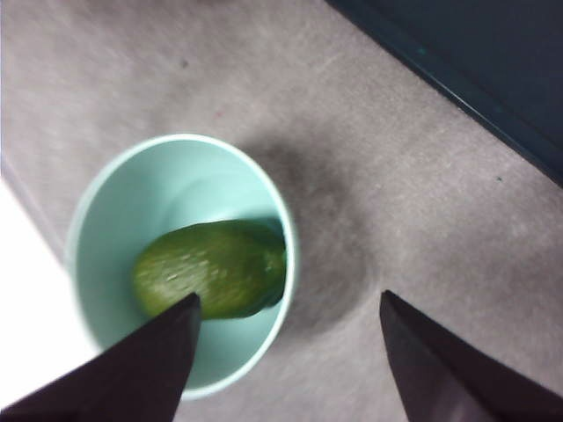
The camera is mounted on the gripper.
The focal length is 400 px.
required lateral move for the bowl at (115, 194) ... Left.
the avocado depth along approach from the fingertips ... 56 mm.
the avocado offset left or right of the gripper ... 36 mm to the left.
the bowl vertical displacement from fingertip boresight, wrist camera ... 5 mm up.
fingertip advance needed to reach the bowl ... 90 mm.
